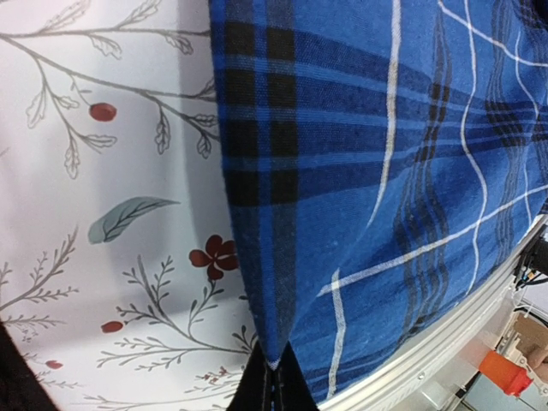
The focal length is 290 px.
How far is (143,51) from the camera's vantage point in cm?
7.2

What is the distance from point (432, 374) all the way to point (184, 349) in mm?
372

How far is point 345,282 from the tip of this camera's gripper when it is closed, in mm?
37

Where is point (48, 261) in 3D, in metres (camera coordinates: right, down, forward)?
(-0.074, 0.020, 0.076)

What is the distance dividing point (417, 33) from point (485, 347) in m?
0.748

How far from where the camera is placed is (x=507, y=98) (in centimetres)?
16.1

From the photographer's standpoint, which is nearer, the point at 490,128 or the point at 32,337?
the point at 32,337

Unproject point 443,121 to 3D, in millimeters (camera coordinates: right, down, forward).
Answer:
(87, -41, 127)

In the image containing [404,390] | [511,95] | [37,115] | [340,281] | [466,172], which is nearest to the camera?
[37,115]

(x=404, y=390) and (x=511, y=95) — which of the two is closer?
(x=511, y=95)

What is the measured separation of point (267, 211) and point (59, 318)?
8.7 centimetres

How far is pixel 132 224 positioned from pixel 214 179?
31mm

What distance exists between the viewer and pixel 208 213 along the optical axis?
98 mm

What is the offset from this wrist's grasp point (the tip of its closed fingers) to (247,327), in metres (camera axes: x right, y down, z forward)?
(-0.011, 0.005, 0.030)

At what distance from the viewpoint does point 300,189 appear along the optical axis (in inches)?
3.08

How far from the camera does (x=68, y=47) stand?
2.41 inches

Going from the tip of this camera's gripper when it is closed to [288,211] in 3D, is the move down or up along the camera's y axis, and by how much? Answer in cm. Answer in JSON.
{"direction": "up", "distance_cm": 4.9}

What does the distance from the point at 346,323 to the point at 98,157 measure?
108 mm

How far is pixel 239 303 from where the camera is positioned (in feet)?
0.383

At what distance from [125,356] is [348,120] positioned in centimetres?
12.2

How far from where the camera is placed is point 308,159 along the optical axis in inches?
3.05

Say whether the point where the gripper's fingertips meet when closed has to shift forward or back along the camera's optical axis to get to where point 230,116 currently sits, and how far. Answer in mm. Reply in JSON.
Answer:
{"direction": "back", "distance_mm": 22}

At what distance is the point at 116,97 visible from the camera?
73 millimetres

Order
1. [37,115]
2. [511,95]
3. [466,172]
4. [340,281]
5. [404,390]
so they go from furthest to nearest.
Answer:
[404,390], [511,95], [466,172], [340,281], [37,115]

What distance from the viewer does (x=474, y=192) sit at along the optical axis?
137 millimetres

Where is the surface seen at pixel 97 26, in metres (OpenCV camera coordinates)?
(-0.050, -0.050, 0.063)

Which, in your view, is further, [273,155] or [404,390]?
[404,390]
